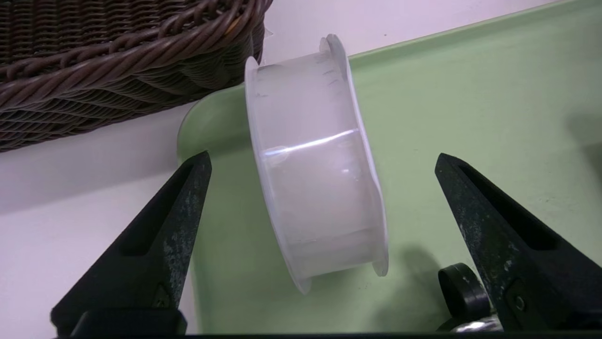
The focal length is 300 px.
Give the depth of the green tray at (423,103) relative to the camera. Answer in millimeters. 200
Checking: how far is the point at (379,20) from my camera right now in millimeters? 221
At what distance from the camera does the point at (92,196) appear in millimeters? 218
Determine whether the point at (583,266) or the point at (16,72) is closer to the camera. point at (583,266)
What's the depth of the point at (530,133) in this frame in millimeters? 185
